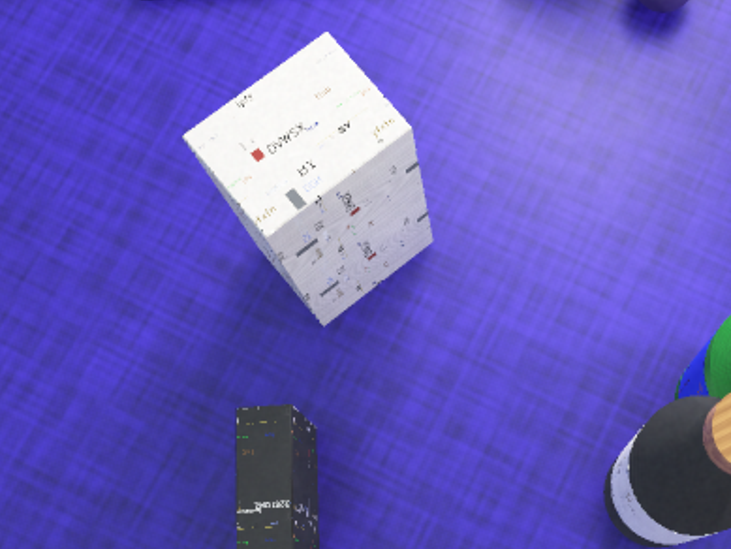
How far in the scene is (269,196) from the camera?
470mm

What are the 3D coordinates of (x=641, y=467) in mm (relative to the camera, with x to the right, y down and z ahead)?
(118, 82, 421)

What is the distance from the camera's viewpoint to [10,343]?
630 mm

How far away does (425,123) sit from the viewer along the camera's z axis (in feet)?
2.103

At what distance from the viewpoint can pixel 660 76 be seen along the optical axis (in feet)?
2.071

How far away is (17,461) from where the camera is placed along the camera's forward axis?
60.7 centimetres

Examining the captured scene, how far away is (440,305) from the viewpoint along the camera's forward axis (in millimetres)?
604

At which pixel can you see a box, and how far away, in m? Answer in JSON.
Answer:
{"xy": [320, 175], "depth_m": 0.470}

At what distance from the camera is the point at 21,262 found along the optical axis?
0.645 m

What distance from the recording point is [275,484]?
0.510 m
